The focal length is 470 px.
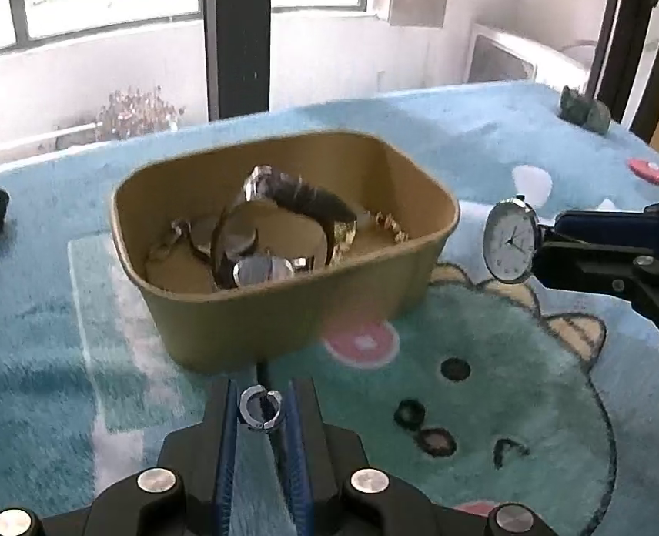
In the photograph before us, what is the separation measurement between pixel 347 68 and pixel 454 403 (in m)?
1.993

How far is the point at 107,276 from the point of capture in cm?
24.2

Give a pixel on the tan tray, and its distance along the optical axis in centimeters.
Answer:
(304, 323), 20.3 centimeters

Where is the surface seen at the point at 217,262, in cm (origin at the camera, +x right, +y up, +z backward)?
(-5.4, 0.3, -22.6)

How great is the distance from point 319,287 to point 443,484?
95 millimetres

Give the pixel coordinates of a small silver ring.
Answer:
(259, 407)

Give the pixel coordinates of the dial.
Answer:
[510,240]

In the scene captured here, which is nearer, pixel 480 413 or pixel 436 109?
pixel 480 413

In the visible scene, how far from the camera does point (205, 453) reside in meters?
0.086

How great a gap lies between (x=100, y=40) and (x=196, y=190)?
1.574 meters

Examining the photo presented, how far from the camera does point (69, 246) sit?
0.258 metres

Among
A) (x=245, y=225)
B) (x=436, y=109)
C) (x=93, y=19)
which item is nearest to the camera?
(x=245, y=225)

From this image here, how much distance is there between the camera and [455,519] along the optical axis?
7.3cm

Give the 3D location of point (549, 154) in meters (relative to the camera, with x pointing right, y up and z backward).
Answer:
(0.206, 0.103, -0.398)

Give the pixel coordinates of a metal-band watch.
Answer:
[304, 203]

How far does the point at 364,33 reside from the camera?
1.887 meters

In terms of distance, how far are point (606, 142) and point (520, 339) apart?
1.083 feet

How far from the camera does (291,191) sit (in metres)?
0.198

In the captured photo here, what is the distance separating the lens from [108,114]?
1430 millimetres

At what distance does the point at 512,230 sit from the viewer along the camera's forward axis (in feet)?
0.621

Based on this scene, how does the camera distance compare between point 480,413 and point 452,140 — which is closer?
point 480,413
